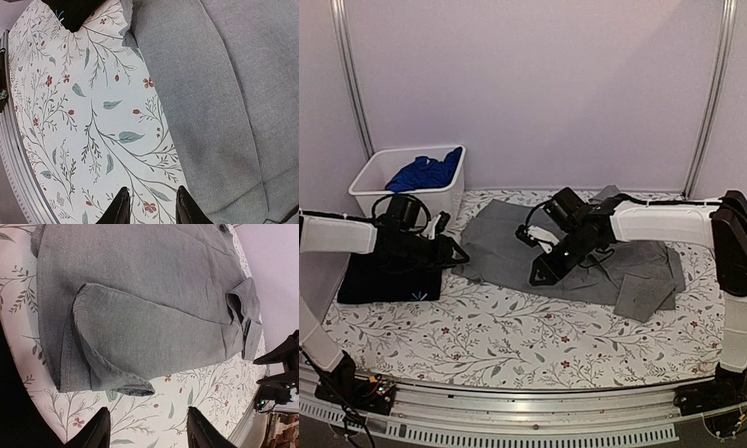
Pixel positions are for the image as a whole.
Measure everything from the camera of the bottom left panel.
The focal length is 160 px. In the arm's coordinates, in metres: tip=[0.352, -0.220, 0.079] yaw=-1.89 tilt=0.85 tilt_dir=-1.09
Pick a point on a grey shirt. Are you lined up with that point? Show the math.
Grey shirt: pixel (140, 308)
Where the gripper would land if lowered straight down: (102, 390)
Error right in the picture: about 0.039 m
Error up in the picture: about 0.090 m
Picture right, in the arm's axes = (cos(yaw), sin(yaw)) = (cos(-1.89), sin(-1.89)) = (-0.314, -0.949)
Picture up, in the arm's axes = (-sin(yaw), cos(yaw)) = (0.949, -0.314)
Move = error right * picture right + error up * picture up = 0.039 * (-0.314, -0.949) + 0.090 * (0.949, -0.314) = (0.073, -0.065) m
New position = tip + move = (0.352, -0.220) + (0.073, -0.065) = (0.425, -0.285) m
Length of the move = sqrt(0.073^2 + (-0.065)^2) = 0.098 m
Lined up (within 0.02 m)? 0.098 >= 0.02, so no
